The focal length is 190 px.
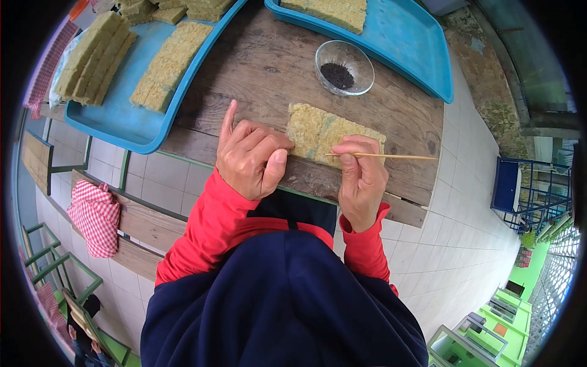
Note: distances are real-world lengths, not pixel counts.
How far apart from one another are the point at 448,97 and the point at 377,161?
0.966ft

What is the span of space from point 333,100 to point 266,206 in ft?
0.91

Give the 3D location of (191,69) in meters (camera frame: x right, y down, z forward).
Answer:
(-0.129, -0.140, 0.165)

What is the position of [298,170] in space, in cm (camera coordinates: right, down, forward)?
(0.0, -2.1, 26.1)

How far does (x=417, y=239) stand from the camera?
1308 mm

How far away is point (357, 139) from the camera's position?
0.22 metres

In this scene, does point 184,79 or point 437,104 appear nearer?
point 184,79

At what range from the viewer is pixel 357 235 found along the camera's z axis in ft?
0.81

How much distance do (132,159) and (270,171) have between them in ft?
3.67

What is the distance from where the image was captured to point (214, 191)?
0.22 m

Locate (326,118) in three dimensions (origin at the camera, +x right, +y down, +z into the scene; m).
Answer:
(0.038, -0.092, 0.243)

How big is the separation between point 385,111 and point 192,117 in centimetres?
30.8

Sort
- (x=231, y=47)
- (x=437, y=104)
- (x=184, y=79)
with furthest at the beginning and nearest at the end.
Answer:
(x=437, y=104) > (x=231, y=47) > (x=184, y=79)

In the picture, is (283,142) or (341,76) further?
(341,76)

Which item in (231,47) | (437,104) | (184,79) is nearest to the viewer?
(184,79)

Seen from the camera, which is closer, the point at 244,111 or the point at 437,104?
the point at 244,111

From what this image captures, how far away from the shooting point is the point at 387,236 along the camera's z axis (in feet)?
3.96

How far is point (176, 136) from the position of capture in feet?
0.70

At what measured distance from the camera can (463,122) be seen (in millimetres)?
1398

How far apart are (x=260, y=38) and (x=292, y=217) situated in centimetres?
38.1

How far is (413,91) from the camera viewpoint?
295 mm

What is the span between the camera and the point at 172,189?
80.8cm

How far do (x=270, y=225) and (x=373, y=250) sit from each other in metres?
0.22
